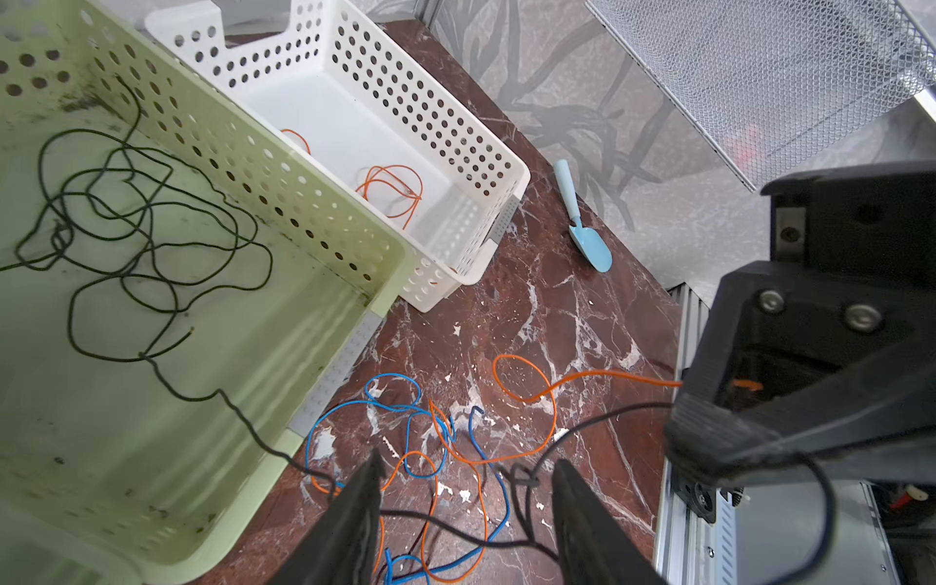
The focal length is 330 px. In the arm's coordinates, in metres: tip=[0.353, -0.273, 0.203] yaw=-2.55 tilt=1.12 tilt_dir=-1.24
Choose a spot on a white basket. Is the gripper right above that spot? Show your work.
White basket: pixel (507, 166)
Spot straight below the gripper: (341, 503)
Offset right in the image ≈ 0.117 m
Offset up in the image ≈ 0.336 m
Image right, in the arm's axes = (cos(yaw), sin(yaw)) = (cos(-2.55), sin(-2.55)) = (-0.830, -0.558)
Image up, in the arm's axes = (-sin(yaw), cos(yaw)) = (0.558, -0.830)
Move = offset right × image right + offset up × image up = 0.117 × (-0.830, -0.558) + 0.336 × (0.558, -0.830) = (0.090, -0.344) m
Target = tip + move = (0.353, -0.273) + (0.090, -0.344) = (0.443, -0.617) m
Length of the move = √(0.090² + (-0.344)²) = 0.356 m
Lined up (within 0.02 m)? 0.356 ≥ 0.02, so no
